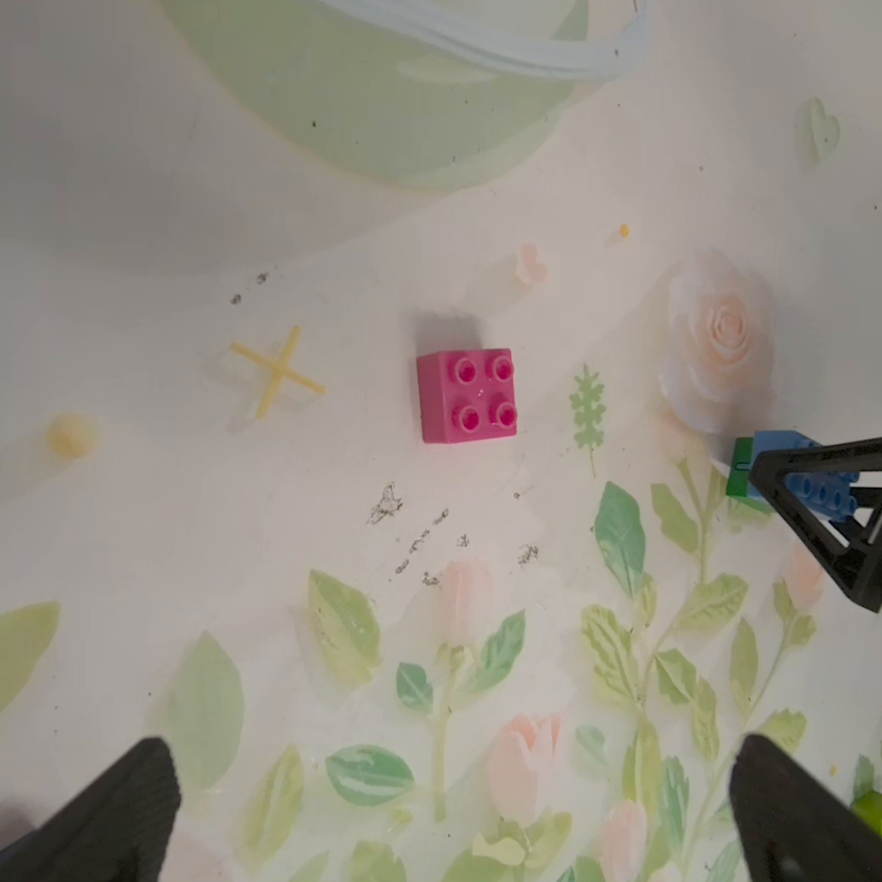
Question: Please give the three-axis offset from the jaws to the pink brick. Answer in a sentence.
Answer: To land the fingertips on the pink brick, translate the gripper 3 mm right, 9 mm up and 133 mm forward.

